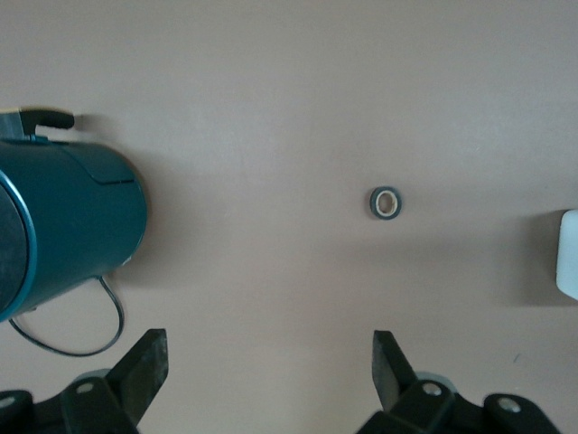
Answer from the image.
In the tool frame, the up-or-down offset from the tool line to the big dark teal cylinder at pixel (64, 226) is 33 mm up.
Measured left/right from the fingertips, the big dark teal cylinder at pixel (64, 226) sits 264 mm to the left.
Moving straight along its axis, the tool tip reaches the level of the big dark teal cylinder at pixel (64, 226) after 258 mm.
